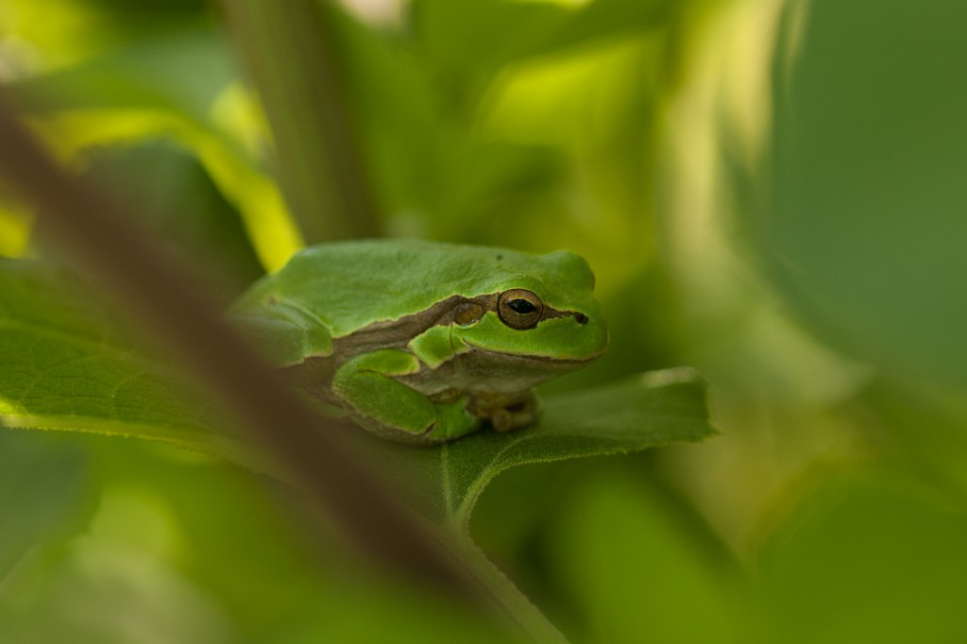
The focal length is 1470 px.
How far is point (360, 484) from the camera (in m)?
0.092
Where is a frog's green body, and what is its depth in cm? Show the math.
Location: (426, 330)
Opposite edges: (231, 313), (605, 335)
Span in the image = √((605 − 231)² + (335 − 313)²) = 375 px
True span ≈ 3.8 cm
Depth = focal length × true span ÷ span in the image = 1470 × 3.8 ÷ 375 = 14.9 cm
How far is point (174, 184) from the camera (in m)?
0.152
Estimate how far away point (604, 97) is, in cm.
17.9
